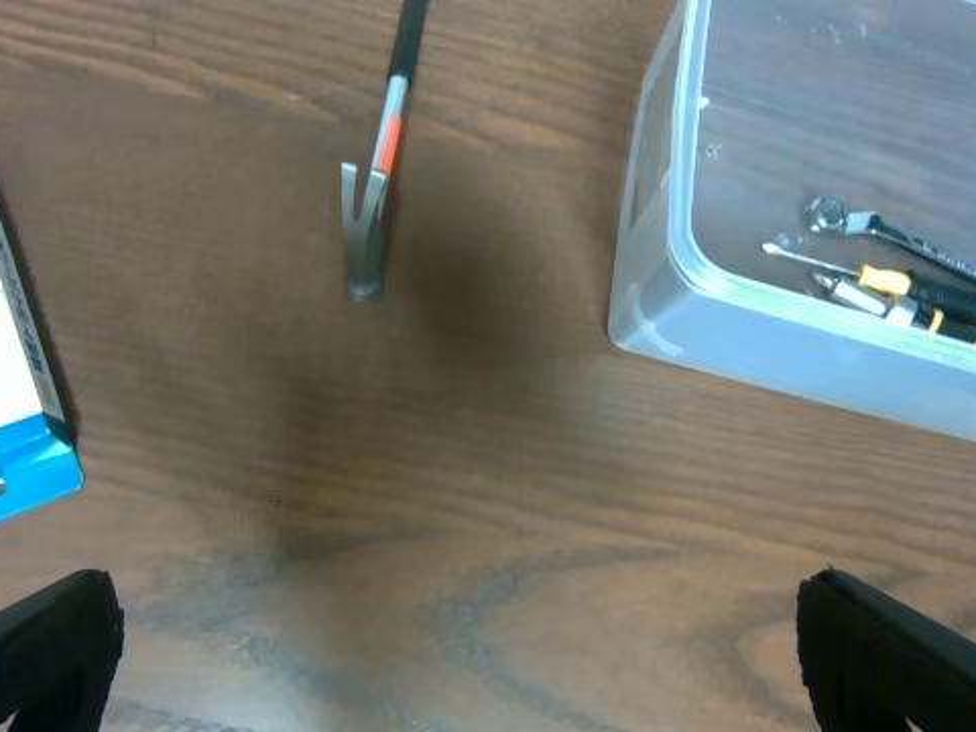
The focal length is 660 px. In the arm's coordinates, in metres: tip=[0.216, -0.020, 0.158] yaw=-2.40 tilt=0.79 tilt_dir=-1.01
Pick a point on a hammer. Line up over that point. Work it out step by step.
Hammer: pixel (379, 186)
Spot straight below the gripper: (398, 589)
Gap right in the image ≈ -0.018 m
Gap up in the image ≈ 0.146 m
Image right, in the arm's axes = (cos(yaw), sin(yaw)) = (cos(-2.40), sin(-2.40)) = (-0.737, -0.675)
Image up, in the arm's axes = (-sin(yaw), cos(yaw)) = (0.675, -0.737)
Move = gap right × image right + gap up × image up = -0.018 × (-0.737, -0.675) + 0.146 × (0.675, -0.737) = (0.112, -0.095) m
New position = tip + move = (0.216, -0.020) + (0.112, -0.095) = (0.328, -0.115) m
Distance to move = √(0.112² + (-0.095)²) = 0.147 m
Lined up already (within 0.02 m)? 0.147 ≥ 0.02, so no
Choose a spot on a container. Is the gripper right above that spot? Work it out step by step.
Container: pixel (661, 267)
Spot straight below the gripper: (398, 589)
Gap right in the image ≈ 0.080 m
Gap up in the image ≈ 0.107 m
Image right, in the arm's axes = (cos(yaw), sin(yaw)) = (cos(-2.40), sin(-2.40)) = (-0.737, -0.675)
Image up, in the arm's axes = (-sin(yaw), cos(yaw)) = (0.675, -0.737)
Move = gap right × image right + gap up × image up = 0.080 × (-0.737, -0.675) + 0.107 × (0.675, -0.737) = (0.013, -0.133) m
New position = tip + move = (0.216, -0.020) + (0.013, -0.133) = (0.229, -0.153) m
Distance to move = √(0.013² + (-0.133)²) = 0.134 m
Lined up (within 0.02 m)? 0.134 ≥ 0.02, so no
